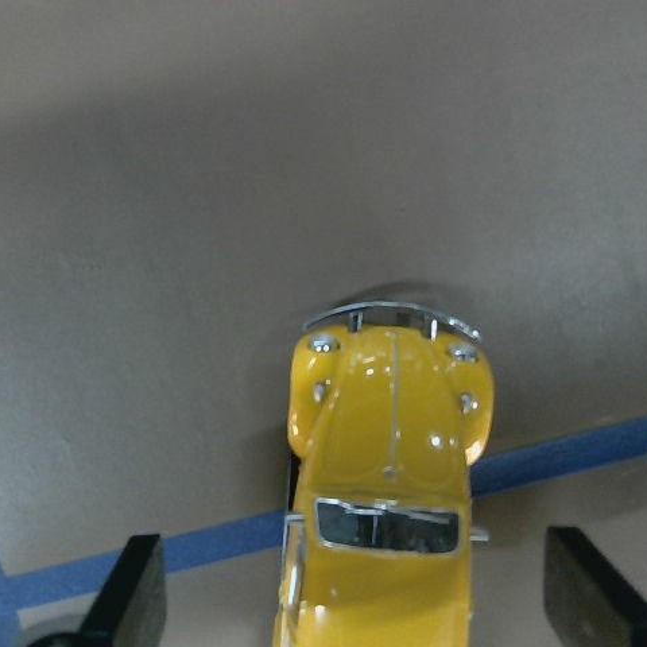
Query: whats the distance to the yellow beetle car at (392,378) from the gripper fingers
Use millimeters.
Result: Something like 50 mm.
